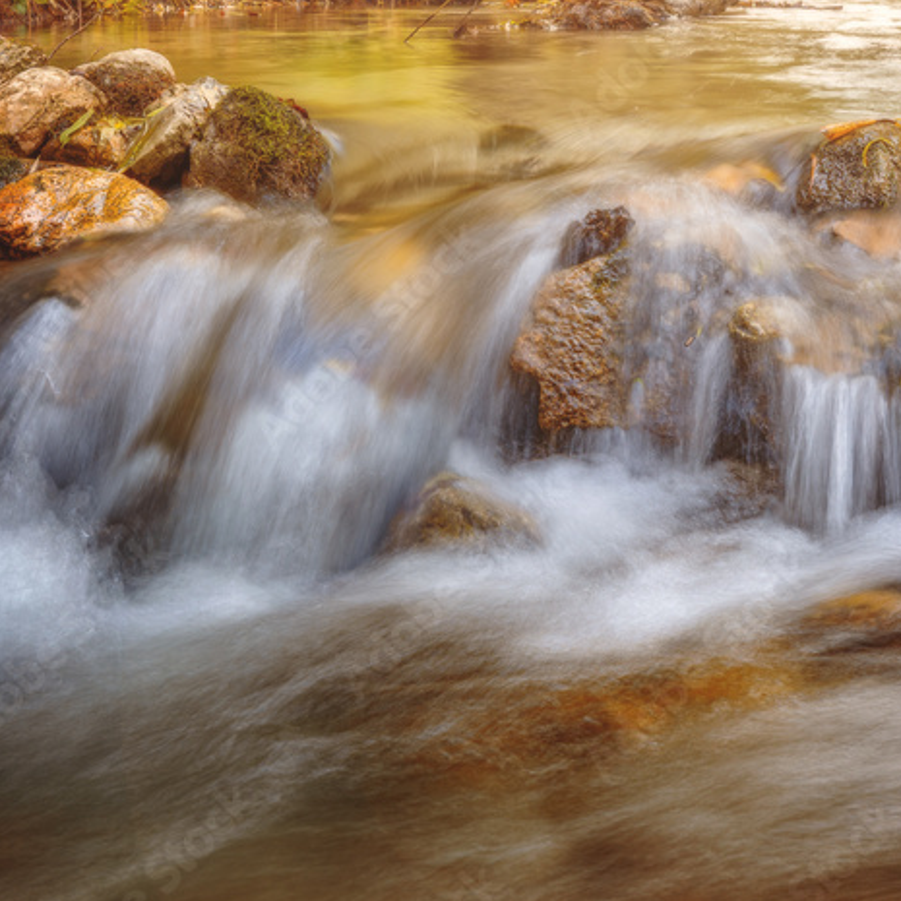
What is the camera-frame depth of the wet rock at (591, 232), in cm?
467.2
